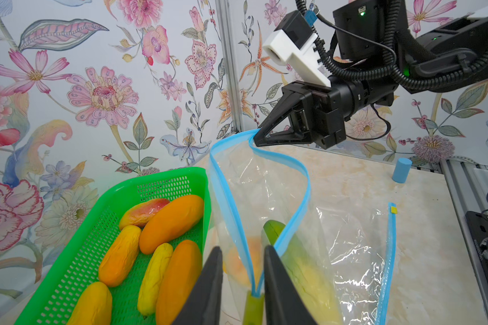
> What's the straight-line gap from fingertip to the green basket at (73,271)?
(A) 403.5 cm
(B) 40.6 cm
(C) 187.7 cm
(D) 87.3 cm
B
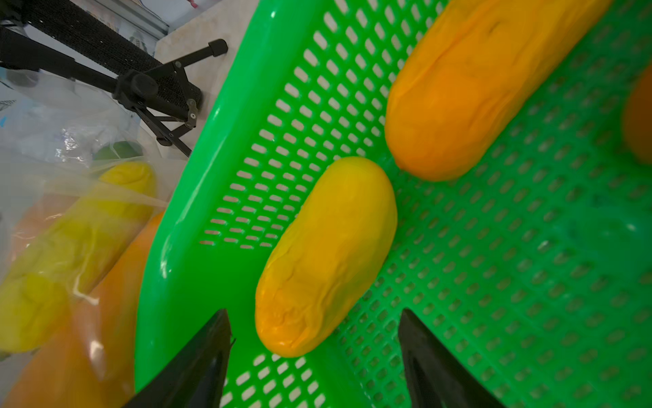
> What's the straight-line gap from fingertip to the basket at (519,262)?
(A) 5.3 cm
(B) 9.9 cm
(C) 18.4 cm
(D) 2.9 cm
B
